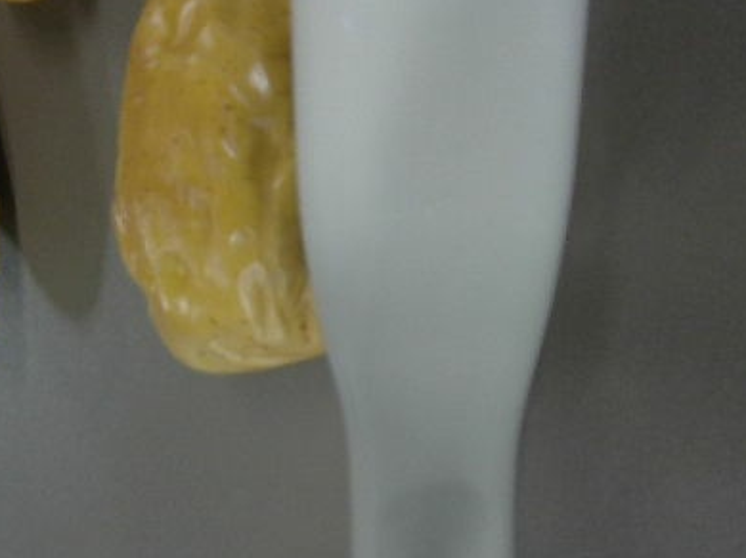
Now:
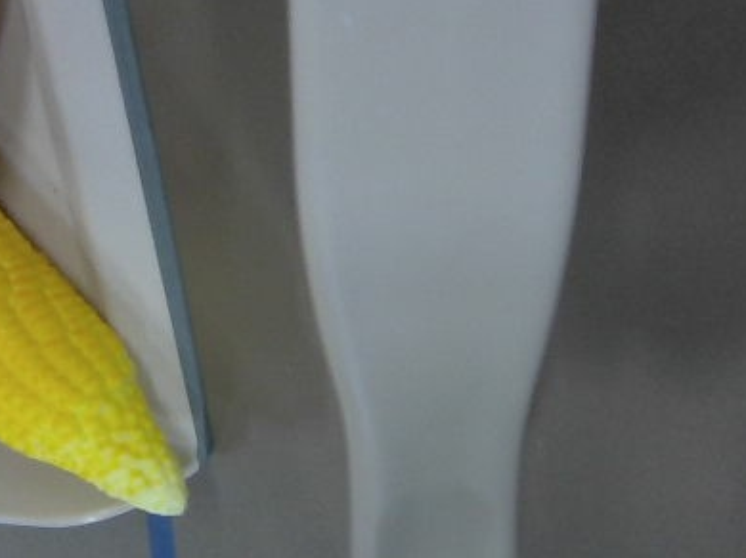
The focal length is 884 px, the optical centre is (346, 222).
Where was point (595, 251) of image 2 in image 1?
[107, 62]
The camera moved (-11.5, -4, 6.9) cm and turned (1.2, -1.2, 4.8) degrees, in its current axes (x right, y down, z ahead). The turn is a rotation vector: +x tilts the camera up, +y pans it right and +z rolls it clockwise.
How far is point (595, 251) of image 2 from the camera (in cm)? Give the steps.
Same point in image 1: (107, 62)
Lens distortion: small
With the camera's turn undone = (107, 62) rotated by (-1.2, 1.2, -4.8) degrees = (116, 101)
Parallax in x = 116 − 595 = -479 px
Pixels from centre = 116 − 346 = -230 px
Depth = (focal length × move right − pixels from centre × move ahead) / parallax = (884 × (-11.5) − (-230) × 6.9) / (-479) = (-10166 − (-1587)) / (-479) = -8579 / (-479) = 17.9 cm
